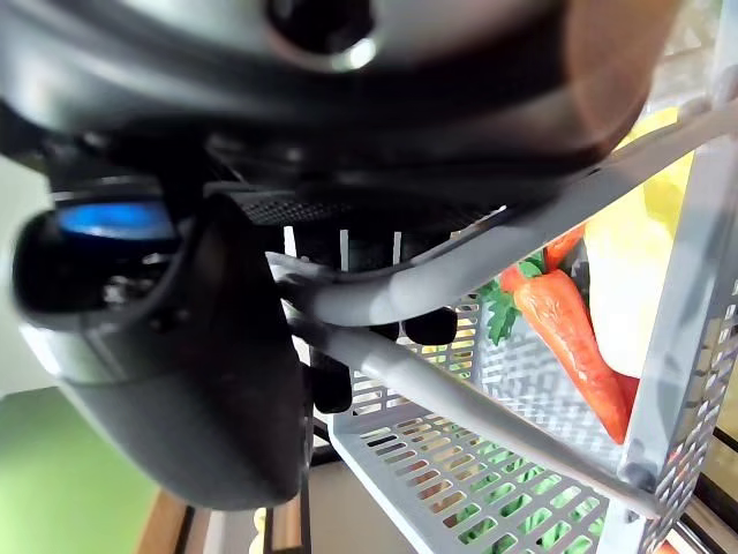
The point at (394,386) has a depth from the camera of 0.081 meters.
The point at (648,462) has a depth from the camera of 0.164 meters.
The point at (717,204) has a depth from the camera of 0.126 meters.
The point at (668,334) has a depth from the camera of 0.147 meters.
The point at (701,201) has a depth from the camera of 0.130 meters.
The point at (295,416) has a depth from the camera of 0.073 meters.
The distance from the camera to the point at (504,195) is 0.065 meters.
